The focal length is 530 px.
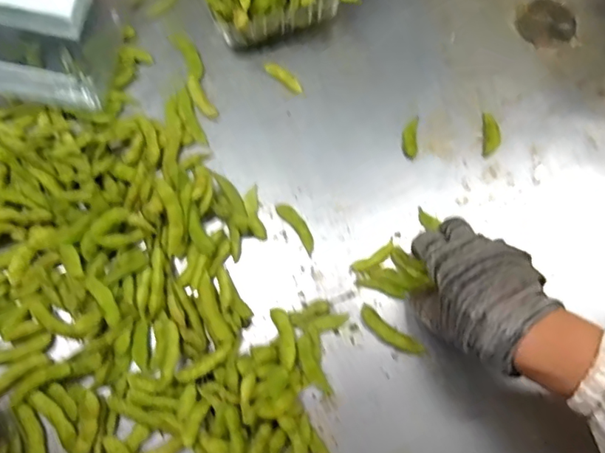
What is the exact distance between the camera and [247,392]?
0.402m

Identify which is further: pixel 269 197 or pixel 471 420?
pixel 269 197

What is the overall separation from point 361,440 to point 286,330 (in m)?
0.102

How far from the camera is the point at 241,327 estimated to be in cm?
43.8

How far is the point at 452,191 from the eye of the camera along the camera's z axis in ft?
1.557

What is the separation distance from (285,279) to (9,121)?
30.1cm

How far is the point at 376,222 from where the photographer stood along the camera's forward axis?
0.469m

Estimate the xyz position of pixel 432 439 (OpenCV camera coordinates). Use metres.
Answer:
(0.100, 0.165, 0.410)

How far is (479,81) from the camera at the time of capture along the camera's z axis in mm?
509

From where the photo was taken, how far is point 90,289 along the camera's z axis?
1.408ft

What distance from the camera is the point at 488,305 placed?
13.86 inches

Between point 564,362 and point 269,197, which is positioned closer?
point 564,362

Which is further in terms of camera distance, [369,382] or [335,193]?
[335,193]

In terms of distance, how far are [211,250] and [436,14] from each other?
333mm

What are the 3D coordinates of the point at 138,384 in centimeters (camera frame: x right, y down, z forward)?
(-13.1, 12.7, 42.1)

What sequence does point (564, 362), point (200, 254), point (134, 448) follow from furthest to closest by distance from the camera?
1. point (200, 254)
2. point (134, 448)
3. point (564, 362)

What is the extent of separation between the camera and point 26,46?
523 millimetres

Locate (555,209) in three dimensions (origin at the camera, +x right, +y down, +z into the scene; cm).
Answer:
(22.1, -1.5, 46.4)

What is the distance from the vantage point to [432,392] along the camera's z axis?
0.419 m

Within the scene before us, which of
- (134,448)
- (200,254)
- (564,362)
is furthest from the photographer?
(200,254)

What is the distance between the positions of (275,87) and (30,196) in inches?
9.62

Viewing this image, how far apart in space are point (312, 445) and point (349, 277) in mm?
136

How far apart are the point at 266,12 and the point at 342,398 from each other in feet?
1.134
